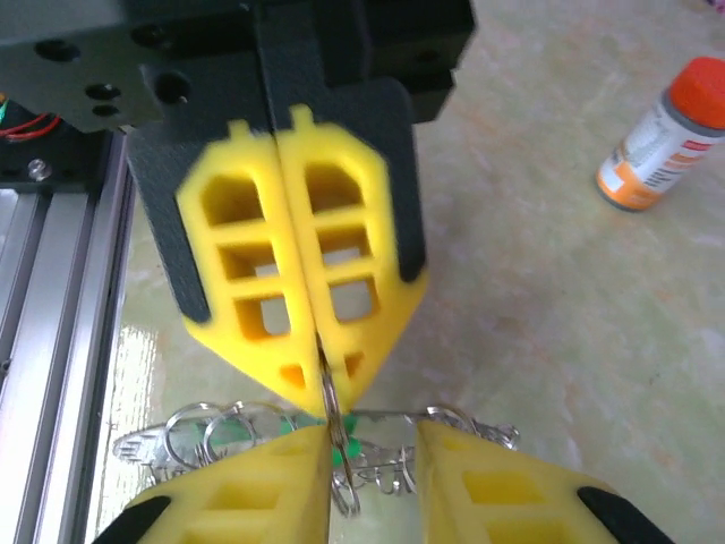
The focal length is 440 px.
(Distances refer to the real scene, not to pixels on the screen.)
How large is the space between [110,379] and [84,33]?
217 millimetres

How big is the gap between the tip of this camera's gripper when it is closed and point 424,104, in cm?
9.2

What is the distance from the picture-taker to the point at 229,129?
79 mm

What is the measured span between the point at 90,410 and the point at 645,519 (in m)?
0.258

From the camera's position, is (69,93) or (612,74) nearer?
(69,93)

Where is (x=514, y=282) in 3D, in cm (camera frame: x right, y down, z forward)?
(10.6, 0.7, 31.4)

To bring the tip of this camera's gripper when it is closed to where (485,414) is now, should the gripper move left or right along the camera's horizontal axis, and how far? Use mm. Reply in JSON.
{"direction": "right", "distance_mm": 70}

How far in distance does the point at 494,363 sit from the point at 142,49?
0.838 ft

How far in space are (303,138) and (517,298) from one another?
0.259 meters

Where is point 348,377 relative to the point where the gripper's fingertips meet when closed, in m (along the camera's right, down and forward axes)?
(-0.006, -0.014, 0.003)

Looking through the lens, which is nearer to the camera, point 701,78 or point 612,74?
point 701,78

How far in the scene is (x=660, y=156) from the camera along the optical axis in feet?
1.046

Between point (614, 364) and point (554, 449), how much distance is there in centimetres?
7.8

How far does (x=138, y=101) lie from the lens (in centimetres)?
9.5

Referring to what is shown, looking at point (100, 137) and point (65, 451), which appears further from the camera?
point (100, 137)

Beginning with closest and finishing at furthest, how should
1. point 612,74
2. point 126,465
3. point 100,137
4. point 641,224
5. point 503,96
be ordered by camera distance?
point 126,465 → point 100,137 → point 641,224 → point 503,96 → point 612,74

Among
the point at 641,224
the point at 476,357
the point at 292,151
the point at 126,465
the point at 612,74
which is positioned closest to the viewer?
the point at 292,151

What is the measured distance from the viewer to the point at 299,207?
8.4 centimetres

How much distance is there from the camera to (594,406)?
275 millimetres

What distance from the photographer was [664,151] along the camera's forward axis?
315mm

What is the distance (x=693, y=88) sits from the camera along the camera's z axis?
28.7cm

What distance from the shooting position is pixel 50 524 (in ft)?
0.676

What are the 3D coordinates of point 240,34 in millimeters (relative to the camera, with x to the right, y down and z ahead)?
(-22, -43, 78)

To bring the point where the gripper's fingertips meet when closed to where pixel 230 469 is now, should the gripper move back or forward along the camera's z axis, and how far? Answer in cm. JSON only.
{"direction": "back", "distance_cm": 2.1}

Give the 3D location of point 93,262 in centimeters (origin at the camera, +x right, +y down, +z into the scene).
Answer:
(-17.2, -0.7, 27.7)

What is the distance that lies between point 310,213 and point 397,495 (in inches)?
7.82

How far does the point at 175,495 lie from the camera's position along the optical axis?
65 millimetres
